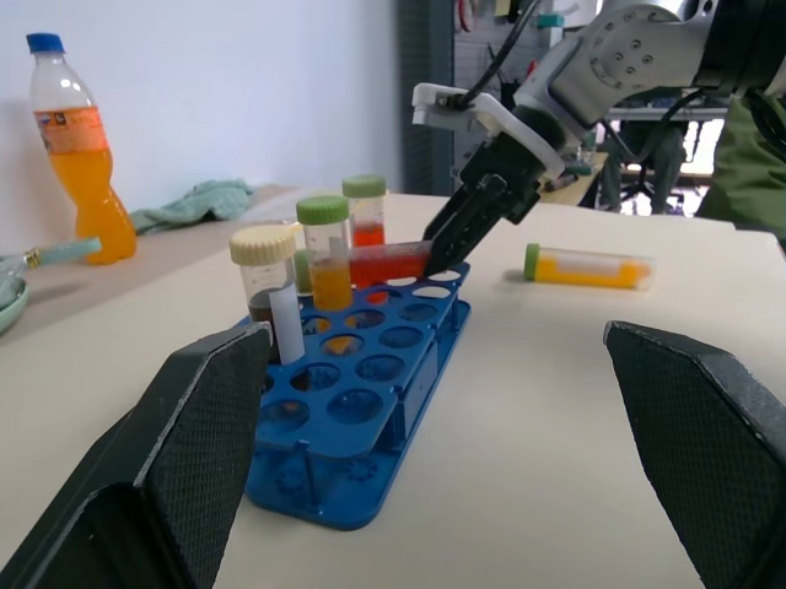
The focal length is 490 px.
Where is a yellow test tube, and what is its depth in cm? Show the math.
Location: (547, 264)
Edge pixels: (524, 261), (651, 277)
Apparent size = sqrt((651 - 524)^2 + (277 - 261)^2) = 128 px
Physical size: about 11.7 cm
Depth = focal length * physical size / apparent size = 490 * 11.7 / 128 = 44.8 cm
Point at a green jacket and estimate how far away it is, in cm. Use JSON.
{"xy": [746, 195], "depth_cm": 97.0}
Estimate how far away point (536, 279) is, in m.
0.472
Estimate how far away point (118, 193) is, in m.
0.661
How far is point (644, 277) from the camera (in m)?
0.449
